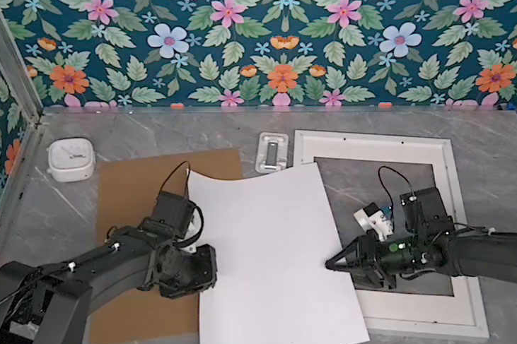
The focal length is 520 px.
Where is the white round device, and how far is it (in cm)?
(68, 159), 109.4 cm
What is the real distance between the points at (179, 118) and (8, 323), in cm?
75.1
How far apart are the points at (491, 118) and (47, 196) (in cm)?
101.7
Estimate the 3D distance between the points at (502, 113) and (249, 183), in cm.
63.8
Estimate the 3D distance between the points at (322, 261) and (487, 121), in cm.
57.3
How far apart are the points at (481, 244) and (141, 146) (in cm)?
74.5
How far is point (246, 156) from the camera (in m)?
1.135
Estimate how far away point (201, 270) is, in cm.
83.4
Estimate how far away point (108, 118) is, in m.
1.212
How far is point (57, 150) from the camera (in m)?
1.099
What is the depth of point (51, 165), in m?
1.064
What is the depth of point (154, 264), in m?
0.682
